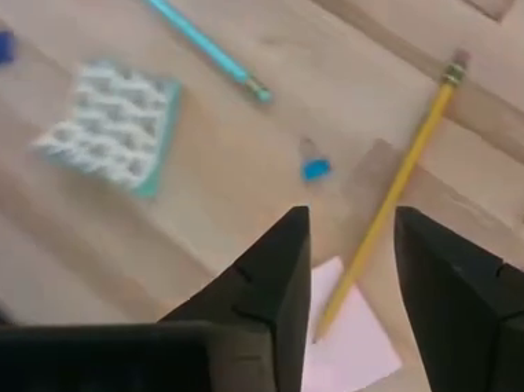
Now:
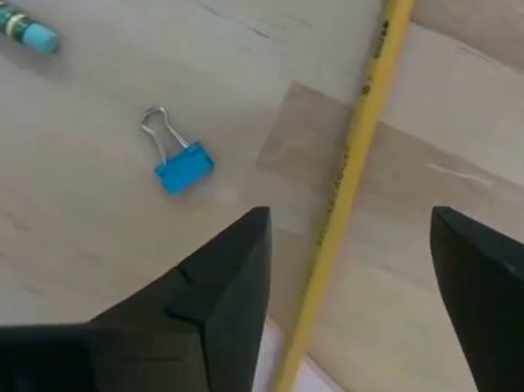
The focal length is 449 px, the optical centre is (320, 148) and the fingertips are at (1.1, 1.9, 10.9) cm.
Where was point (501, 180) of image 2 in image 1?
[486, 213]
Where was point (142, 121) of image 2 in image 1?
[300, 143]
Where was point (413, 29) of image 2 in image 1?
[443, 120]
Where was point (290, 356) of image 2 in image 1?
[343, 284]
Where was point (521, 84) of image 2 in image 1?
[505, 161]
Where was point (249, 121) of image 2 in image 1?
[352, 153]
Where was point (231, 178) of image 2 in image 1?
[337, 180]
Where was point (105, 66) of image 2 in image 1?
[290, 114]
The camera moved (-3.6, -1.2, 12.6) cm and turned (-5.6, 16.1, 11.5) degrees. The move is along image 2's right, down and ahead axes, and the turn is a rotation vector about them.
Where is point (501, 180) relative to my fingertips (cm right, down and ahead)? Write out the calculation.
In image 1: (486, 213)
Lens distortion: small
Corrected for the turn = (486, 213) rotated by (5.6, -16.1, -11.5) degrees = (358, 146)
Shift in x = 358 − 501 = -143 px
Pixels from centre = 358 − 320 = 38 px
Depth = (focal length × move right − pixels from centre × move ahead) / shift = (449 × (-3.6) − 38 × 12.6) / (-143) = (-1616.4 − 478.8) / (-143) = -2095.2 / (-143) = 14.7 cm
Right of the camera = (x − centre x) × depth / focal length = (501 − 320) × 14.7 / 449 = 5.9 cm
Down from the camera = (y − centre y) × depth / focal length = (180 − 148) × 14.7 / 449 = 1.0 cm
From the fingertips = (right, down, depth) − fingertips = (5.9, 1.0, 14.7) − (1.1, 1.9, 10.9) = (4.8, -0.9, 3.8) cm
Between the fingers? no
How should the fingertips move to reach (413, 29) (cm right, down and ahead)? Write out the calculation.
In image 1: (443, 120)
Lens distortion: small
Corrected for the turn = (443, 120) rotated by (5.6, -16.1, -11.5) degrees = (303, 66)
Shift in x = 303 − 413 = -110 px
Pixels from centre = 303 − 320 = -17 px
Depth = (focal length × move right − pixels from centre × move ahead) / shift = (449 × (-3.6) − (-17) × 12.6) / (-110) = (-1616.4 − (-214.2)) / (-110) = -1402.2 / (-110) = 12.7 cm
Right of the camera = (x − centre x) × depth / focal length = (413 − 320) × 12.7 / 449 = 2.6 cm
Down from the camera = (y − centre y) × depth / focal length = (29 − 148) × 12.7 / 449 = -3.4 cm
From the fingertips = (right, down, depth) − fingertips = (2.6, -3.4, 12.7) − (1.1, 1.9, 10.9) = (1.5, -5.3, 1.8) cm
Between the fingers? no
